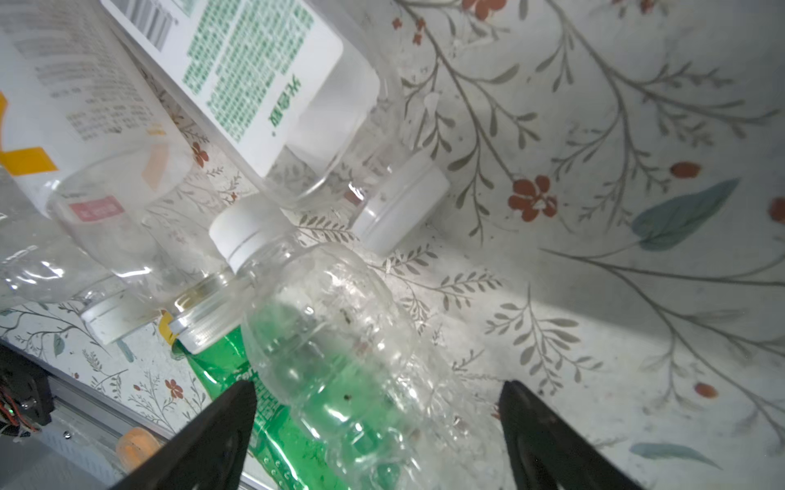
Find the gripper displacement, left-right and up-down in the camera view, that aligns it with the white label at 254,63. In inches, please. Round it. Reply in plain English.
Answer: 2 inches to the left and 4 inches up in the tool frame.
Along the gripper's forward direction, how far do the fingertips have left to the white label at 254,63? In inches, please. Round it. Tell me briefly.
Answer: About 2 inches along the axis.
